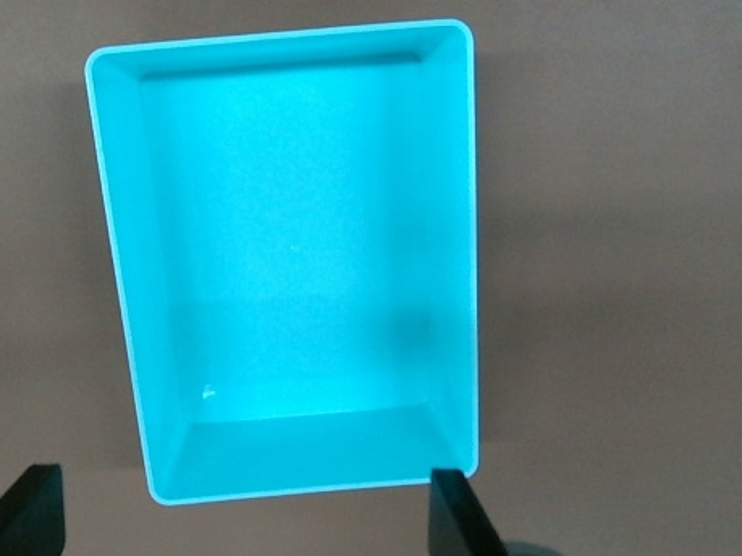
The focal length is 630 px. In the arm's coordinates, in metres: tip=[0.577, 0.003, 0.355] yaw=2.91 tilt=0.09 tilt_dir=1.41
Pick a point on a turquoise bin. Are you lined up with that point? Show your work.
Turquoise bin: at (286, 172)
Going straight down, the gripper lands at: (271, 254)
Error right in the image ≈ 0.013 m
Error up in the image ≈ 0.059 m
Image right, in the arm's axes = (cos(yaw), sin(yaw)) = (cos(2.91), sin(2.91)) = (-0.973, 0.230)
Image up, in the arm's axes = (-sin(yaw), cos(yaw)) = (-0.230, -0.973)
Move = error right × image right + error up × image up = 0.013 × (-0.973, 0.230) + 0.059 × (-0.230, -0.973) = (-0.026, -0.054) m
New position = tip + move = (0.577, 0.003) + (-0.026, -0.054) = (0.551, -0.051) m
Distance to move = √((-0.026)² + (-0.054)²) = 0.060 m
Lined up (within 0.02 m)? 0.060 ≥ 0.02, so no
